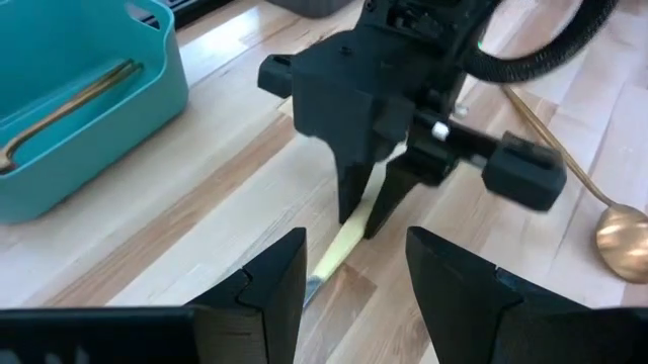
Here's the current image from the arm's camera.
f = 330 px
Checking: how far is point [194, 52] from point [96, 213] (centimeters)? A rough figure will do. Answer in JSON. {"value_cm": 21}
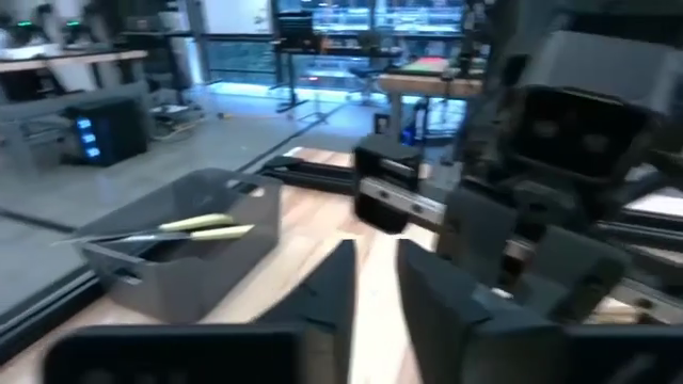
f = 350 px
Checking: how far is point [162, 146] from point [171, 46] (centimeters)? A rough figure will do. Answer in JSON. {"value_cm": 137}
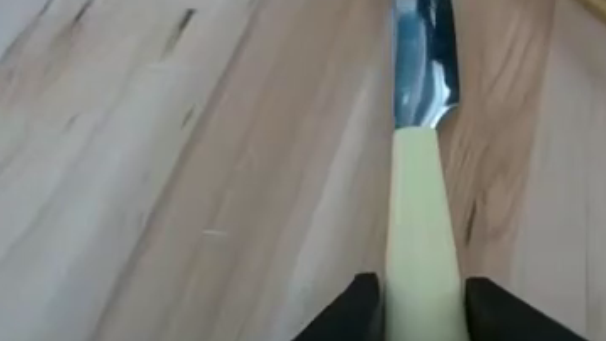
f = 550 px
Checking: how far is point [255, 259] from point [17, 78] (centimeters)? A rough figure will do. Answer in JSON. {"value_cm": 6}
